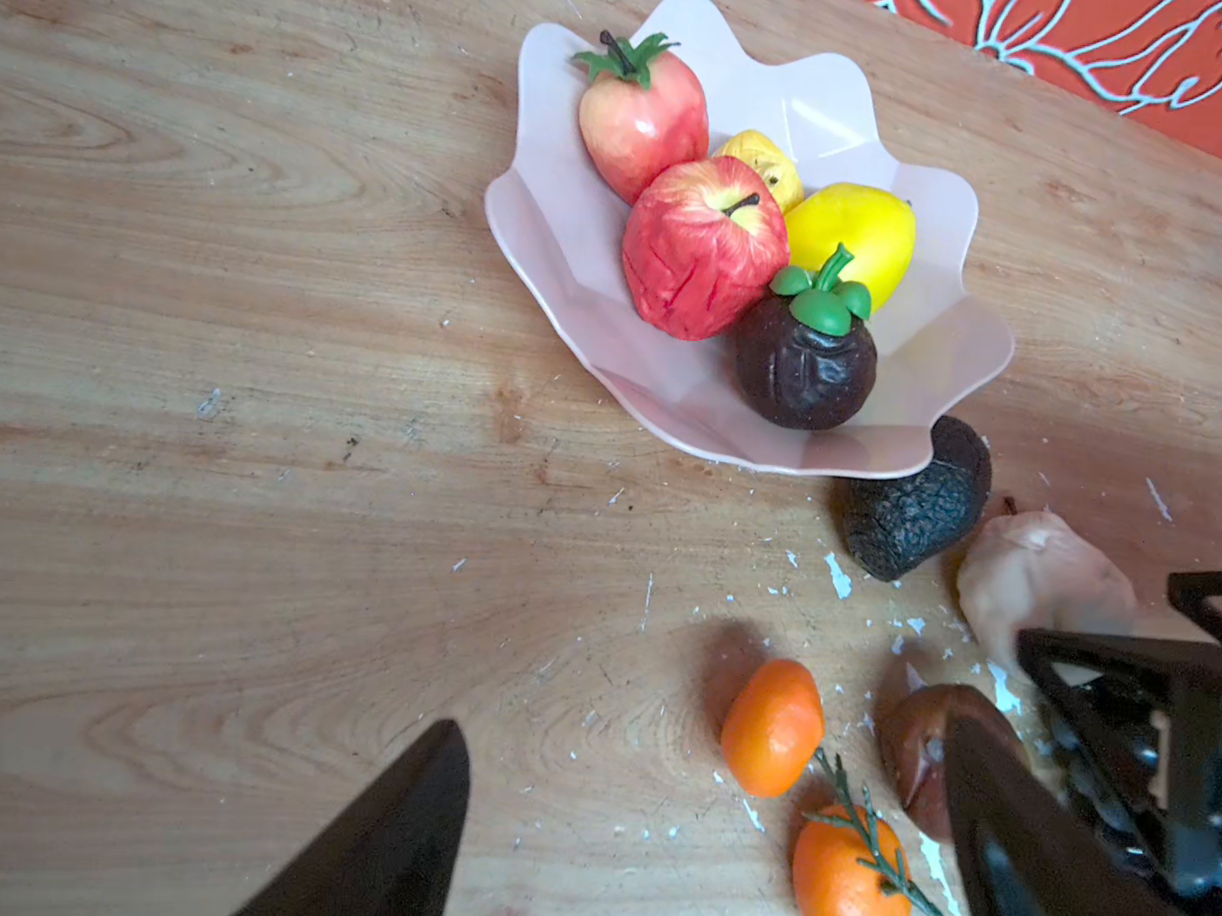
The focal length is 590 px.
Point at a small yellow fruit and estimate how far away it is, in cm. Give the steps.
Location: (859, 217)
Edge pixels: (799, 204), (908, 266)
Span in the image = sqrt((908 - 799)**2 + (266 - 204)**2) = 125 px
Real span ~ 5.9 cm
Distance = focal length * real span / span in the image = 590 * 5.9 / 125 = 27.8 cm
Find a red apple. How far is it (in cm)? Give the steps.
Location: (703, 250)
Edge pixels: (647, 187), (752, 304)
Span in the image = sqrt((752 - 647)**2 + (304 - 187)**2) = 157 px
Real span ~ 6.4 cm
Distance = focal length * real span / span in the image = 590 * 6.4 / 157 = 24.1 cm
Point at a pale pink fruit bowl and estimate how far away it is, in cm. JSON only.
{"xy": [558, 213], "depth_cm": 25.5}
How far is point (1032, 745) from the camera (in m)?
0.274
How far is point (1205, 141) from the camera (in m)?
0.637
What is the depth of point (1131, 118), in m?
0.613
